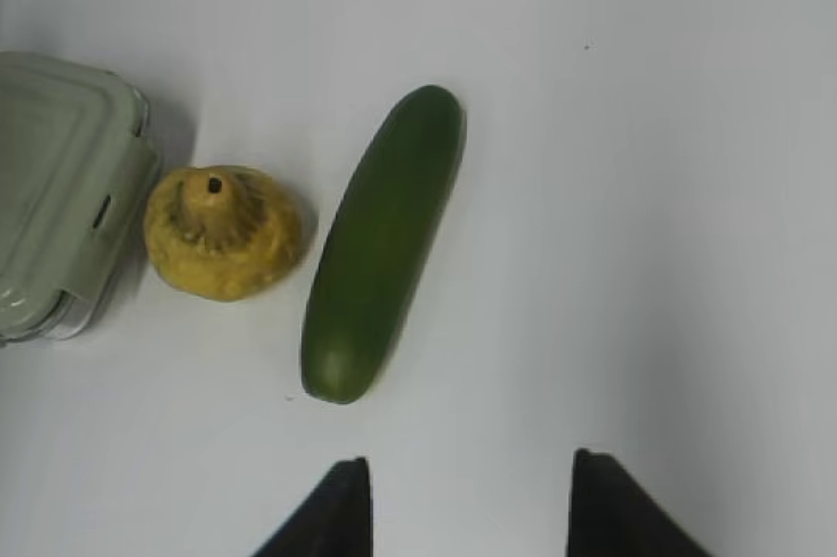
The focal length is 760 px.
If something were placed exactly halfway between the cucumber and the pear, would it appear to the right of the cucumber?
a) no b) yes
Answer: a
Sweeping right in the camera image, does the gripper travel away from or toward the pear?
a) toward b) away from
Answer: b
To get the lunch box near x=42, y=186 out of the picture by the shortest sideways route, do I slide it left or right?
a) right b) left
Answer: b
